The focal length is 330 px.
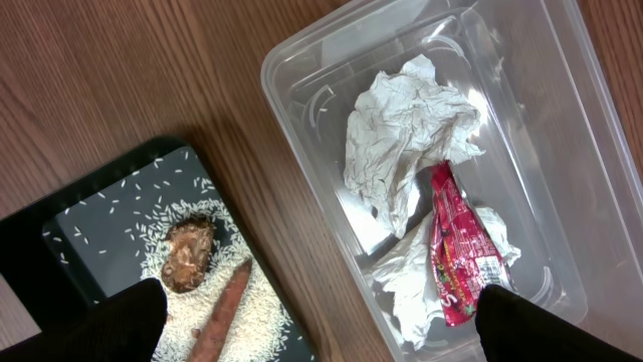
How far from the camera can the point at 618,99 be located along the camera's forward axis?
0.995 ft

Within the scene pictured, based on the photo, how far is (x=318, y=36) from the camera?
0.192m

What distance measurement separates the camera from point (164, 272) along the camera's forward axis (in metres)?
0.288

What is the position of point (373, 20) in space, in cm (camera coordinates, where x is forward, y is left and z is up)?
(21.3, -3.3, 10.6)

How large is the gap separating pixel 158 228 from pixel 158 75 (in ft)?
0.449

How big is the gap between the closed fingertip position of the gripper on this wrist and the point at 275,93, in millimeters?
131

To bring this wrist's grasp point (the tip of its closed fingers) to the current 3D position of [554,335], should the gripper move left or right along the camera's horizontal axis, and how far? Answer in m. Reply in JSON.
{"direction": "right", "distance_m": 0.048}

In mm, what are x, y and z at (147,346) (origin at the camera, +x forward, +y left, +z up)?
(86, 47, -44)

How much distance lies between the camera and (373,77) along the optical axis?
0.943ft

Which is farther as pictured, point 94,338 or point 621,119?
point 621,119

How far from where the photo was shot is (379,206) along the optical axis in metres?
0.287

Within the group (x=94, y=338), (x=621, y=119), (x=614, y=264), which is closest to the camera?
(x=94, y=338)

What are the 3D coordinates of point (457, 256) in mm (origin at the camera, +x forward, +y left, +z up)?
(273, -113, -63)

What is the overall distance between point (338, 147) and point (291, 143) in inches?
4.04

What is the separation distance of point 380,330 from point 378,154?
0.173 meters

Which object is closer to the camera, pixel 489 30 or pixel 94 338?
pixel 94 338

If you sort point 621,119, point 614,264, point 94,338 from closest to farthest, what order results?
point 94,338
point 614,264
point 621,119

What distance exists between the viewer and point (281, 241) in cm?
30.8

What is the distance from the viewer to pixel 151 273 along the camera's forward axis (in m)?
0.304

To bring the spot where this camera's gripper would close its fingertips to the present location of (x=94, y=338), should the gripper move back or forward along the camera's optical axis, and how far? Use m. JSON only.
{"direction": "back", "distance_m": 0.028}

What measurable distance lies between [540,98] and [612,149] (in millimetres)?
81

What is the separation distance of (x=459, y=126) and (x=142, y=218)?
292 millimetres

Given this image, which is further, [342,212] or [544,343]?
[342,212]

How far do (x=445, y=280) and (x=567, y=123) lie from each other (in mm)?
156

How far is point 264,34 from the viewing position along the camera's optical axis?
284mm

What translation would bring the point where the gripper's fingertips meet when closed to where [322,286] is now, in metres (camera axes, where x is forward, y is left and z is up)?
(0.219, 0.000, -0.066)

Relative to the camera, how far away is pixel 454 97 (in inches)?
11.01
